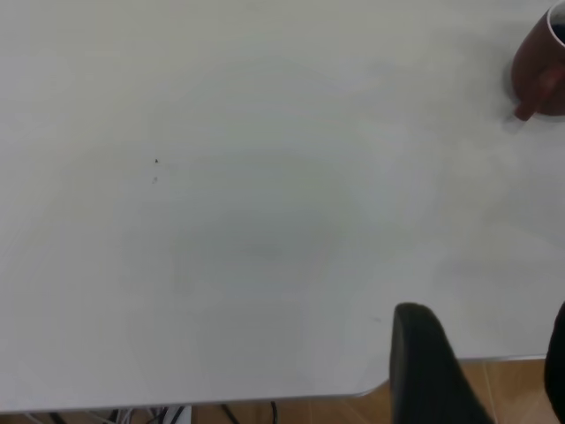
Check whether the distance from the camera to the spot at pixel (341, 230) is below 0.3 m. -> Nope.
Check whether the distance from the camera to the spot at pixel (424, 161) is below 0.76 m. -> Yep.
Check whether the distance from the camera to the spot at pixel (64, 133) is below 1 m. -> Yep.
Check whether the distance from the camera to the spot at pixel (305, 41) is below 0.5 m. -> Nope.
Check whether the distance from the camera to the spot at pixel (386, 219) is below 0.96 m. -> Yep.
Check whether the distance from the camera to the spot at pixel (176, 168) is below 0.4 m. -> Nope.
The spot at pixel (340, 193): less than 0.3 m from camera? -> Nope.
